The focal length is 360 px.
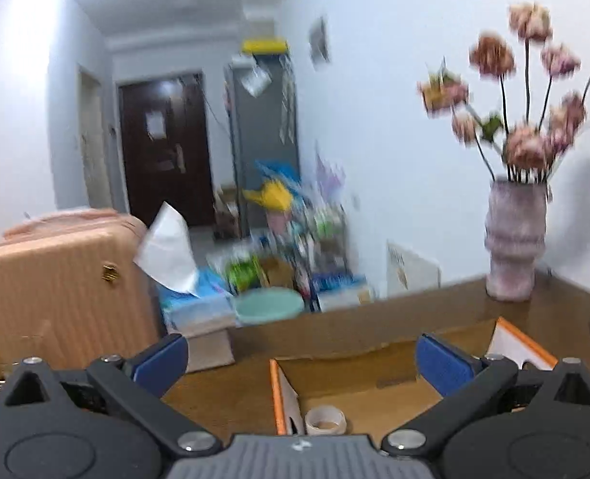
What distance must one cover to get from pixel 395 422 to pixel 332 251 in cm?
186.9

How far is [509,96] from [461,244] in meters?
0.54

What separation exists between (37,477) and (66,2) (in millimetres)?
3534

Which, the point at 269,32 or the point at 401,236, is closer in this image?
the point at 401,236

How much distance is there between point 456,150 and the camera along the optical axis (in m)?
1.10

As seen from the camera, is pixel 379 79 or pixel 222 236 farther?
pixel 222 236

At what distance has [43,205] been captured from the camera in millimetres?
2154

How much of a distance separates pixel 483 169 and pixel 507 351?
0.73 m

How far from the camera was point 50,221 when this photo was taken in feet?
1.55

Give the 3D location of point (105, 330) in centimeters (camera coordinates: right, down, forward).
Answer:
(-27.3, 12.8, 45.2)

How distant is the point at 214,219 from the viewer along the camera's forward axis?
469.1cm

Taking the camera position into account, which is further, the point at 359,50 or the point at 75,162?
the point at 75,162

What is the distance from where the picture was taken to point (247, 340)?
1.969 ft

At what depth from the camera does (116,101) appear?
4.01m

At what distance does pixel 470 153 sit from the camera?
40.21 inches

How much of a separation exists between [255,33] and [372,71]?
2.28m

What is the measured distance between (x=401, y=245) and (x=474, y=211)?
0.54m

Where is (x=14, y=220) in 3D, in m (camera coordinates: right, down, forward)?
(-2.113, -0.159, 2.093)

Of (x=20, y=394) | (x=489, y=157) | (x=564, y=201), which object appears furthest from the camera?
(x=489, y=157)

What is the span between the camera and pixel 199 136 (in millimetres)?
4412

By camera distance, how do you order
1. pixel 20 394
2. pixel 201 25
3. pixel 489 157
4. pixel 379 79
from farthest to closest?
pixel 201 25, pixel 379 79, pixel 489 157, pixel 20 394

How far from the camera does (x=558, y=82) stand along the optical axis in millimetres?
612

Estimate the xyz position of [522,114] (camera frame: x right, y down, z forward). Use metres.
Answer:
(0.587, -0.331, 0.756)
